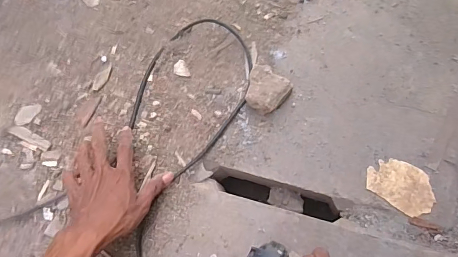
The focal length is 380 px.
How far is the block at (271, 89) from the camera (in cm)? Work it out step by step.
Edges: (251, 72), (288, 97)
Actual size: about 6.9 cm
Size in the image = sqrt((288 - 251)^2 + (97 - 72)^2) = 45 px
Depth = focal length * actual size / size in the image = 380 * 6.9 / 45 = 58.3 cm
